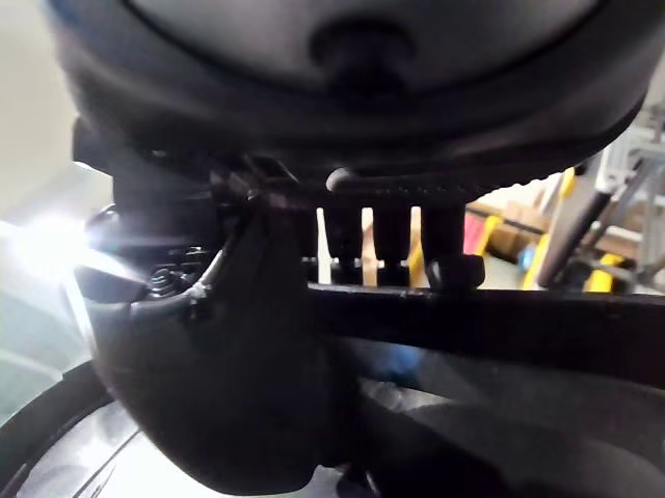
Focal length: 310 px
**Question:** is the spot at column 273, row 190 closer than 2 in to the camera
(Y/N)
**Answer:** N

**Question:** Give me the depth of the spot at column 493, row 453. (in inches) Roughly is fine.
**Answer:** Approx. 3 in

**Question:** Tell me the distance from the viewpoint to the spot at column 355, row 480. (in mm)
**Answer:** Approx. 101 mm

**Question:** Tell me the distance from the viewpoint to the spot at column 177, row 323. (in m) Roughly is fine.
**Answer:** Approx. 0.06 m

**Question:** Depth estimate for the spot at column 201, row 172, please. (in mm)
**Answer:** Approx. 66 mm

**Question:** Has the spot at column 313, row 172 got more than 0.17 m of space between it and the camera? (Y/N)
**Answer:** N

